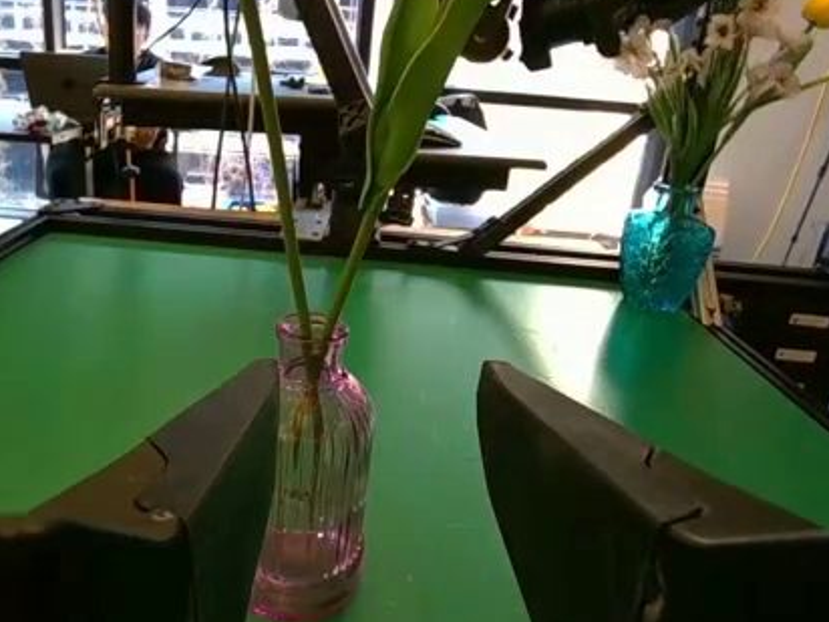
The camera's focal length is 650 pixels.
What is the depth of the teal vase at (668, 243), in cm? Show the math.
Physical size: about 13.0 cm
Edge pixels: (668, 190), (668, 313)
Apparent size = 313 - 190 = 123 px
Distance from the camera = focal length * physical size / apparent size = 650 * 13.0 / 123 = 68.7 cm
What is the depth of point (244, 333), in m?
0.56
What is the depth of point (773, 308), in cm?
73.7
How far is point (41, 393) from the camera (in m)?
0.44
